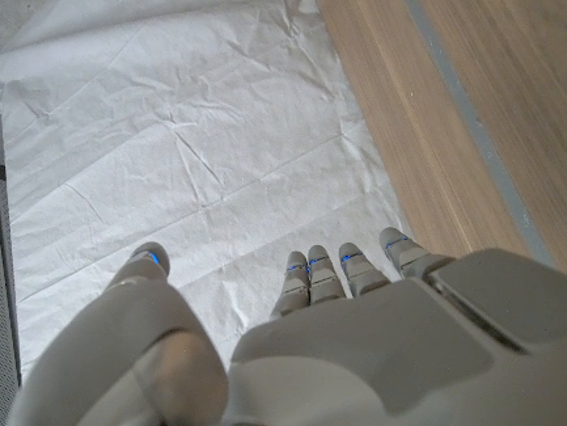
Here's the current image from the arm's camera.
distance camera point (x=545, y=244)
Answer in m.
0.221 m
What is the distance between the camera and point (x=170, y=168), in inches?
22.7 in
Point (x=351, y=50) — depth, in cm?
48.7 cm
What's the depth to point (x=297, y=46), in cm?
57.5 cm
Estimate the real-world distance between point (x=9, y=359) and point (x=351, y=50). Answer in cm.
162.5 cm
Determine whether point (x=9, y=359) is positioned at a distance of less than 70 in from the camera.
Yes
